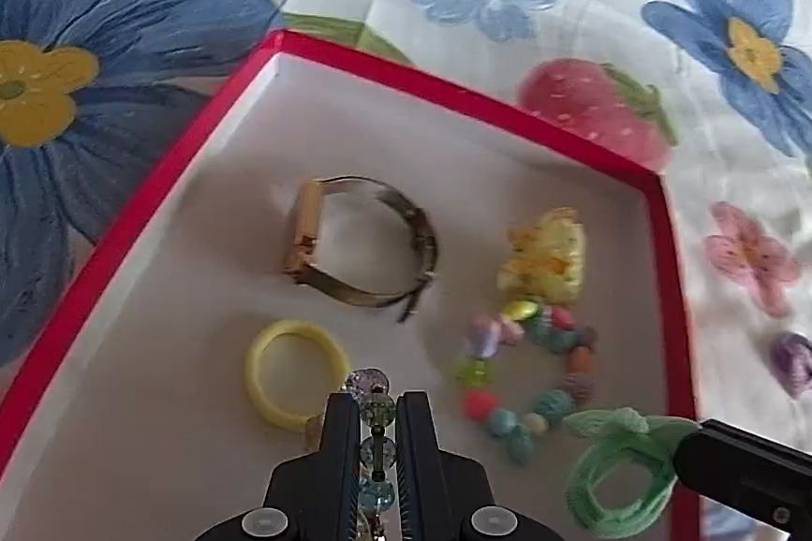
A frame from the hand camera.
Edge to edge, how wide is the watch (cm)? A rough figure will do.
6 centimeters

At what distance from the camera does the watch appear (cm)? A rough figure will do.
20 centimeters

